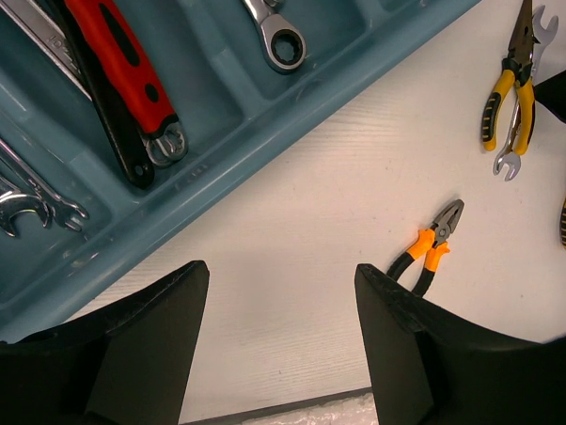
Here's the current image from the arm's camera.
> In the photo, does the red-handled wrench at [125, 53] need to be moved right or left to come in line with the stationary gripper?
Right
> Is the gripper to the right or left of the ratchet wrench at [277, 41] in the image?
Right
